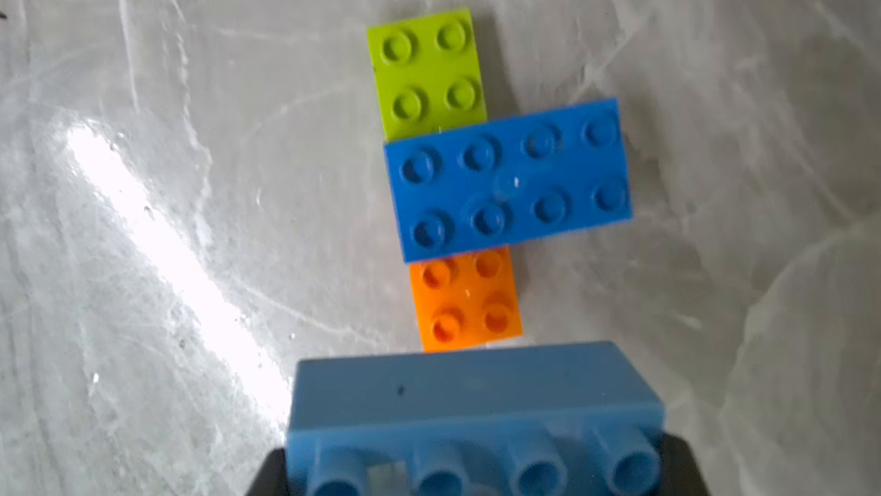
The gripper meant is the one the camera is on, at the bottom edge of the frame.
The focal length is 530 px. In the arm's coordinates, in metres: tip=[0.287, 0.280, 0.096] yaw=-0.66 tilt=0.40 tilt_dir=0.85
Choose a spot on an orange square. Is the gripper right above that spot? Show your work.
Orange square: at (464, 289)
Going straight down, the gripper lands at: (415, 481)
Offset right in the image: about 0.017 m
Offset up in the image: about 0.016 m
Image right, in the arm's axes = (cos(yaw), sin(yaw)) = (cos(-0.66), sin(-0.66)) = (0.790, -0.613)
Image up, in the arm's axes = (-sin(yaw), cos(yaw)) = (0.613, 0.790)
Move = offset right * image right + offset up * image up = 0.017 * (0.790, -0.613) + 0.016 * (0.613, 0.790) = (0.023, 0.002) m
Goal = tip + move = (0.287, 0.280) + (0.023, 0.002) = (0.310, 0.282) m
Length of the move = sqrt(0.023^2 + 0.002^2) = 0.023 m
Lined up (within 0.02 m)? 0.023 >= 0.02, so no
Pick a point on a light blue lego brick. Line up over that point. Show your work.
Light blue lego brick: at (470, 464)
Going straight down, the gripper lands at: (415, 481)
Offset right in the image: about 0.009 m
Offset up in the image: about 0.008 m
Image right, in the arm's axes = (cos(yaw), sin(yaw)) = (cos(-0.66), sin(-0.66)) = (0.790, -0.613)
Image up, in the arm's axes = (-sin(yaw), cos(yaw)) = (0.613, 0.790)
Move = offset right * image right + offset up * image up = 0.009 * (0.790, -0.613) + 0.008 * (0.613, 0.790) = (0.012, 0.001) m
Goal = tip + move = (0.287, 0.280) + (0.012, 0.001) = (0.299, 0.281) m
Length of the move = sqrt(0.012^2 + 0.001^2) = 0.012 m
Lined up before the move (within 0.02 m)? 0.012 < 0.02, so yes
